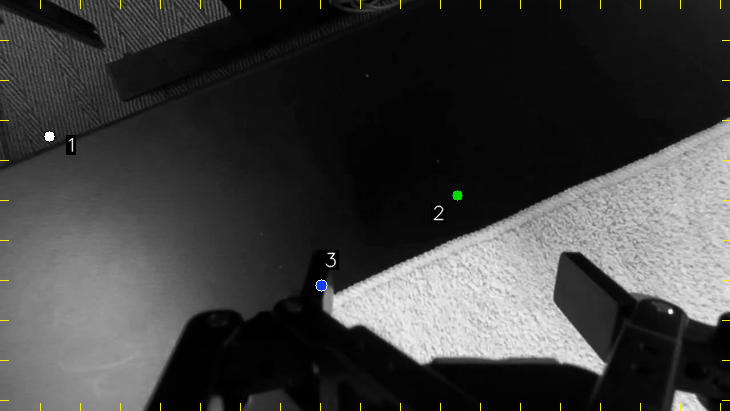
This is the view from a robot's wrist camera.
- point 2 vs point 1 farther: Point 1
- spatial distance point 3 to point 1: 973 millimeters
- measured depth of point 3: 130 millimeters
